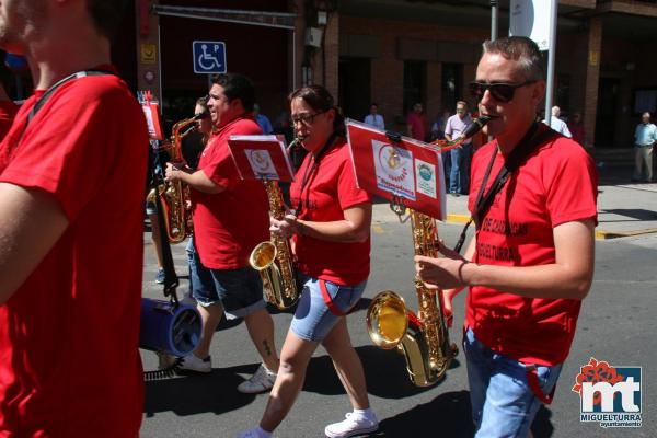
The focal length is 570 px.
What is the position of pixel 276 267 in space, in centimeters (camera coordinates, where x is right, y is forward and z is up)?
(-32, 353, -30)

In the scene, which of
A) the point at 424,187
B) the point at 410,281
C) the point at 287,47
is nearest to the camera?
the point at 424,187

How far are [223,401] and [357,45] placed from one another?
13849 mm

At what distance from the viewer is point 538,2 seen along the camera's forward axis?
8.01 meters

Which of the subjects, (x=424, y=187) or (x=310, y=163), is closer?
(x=424, y=187)

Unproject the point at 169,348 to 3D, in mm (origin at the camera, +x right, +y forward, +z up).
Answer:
(-452, 1619, -368)

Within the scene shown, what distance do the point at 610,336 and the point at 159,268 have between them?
180 inches

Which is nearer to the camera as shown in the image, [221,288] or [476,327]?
[476,327]

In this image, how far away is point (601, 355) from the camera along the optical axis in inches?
167

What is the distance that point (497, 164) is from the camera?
7.22 feet

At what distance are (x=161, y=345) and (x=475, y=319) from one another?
1204 mm

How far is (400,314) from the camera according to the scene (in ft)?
9.18

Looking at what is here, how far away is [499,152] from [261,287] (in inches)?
79.5

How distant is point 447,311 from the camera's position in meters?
2.61

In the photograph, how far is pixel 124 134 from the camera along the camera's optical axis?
3.90 feet

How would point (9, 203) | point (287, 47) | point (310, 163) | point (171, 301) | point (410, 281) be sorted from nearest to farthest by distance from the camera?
1. point (9, 203)
2. point (171, 301)
3. point (310, 163)
4. point (410, 281)
5. point (287, 47)

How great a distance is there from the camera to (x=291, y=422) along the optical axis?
340 centimetres

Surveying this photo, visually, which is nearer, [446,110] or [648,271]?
[648,271]

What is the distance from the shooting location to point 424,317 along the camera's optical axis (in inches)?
104

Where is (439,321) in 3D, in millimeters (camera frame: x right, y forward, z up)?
(513, 2635, -473)

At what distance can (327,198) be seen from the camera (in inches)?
115

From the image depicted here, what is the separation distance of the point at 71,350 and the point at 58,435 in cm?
20

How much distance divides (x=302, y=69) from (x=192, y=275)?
1040cm
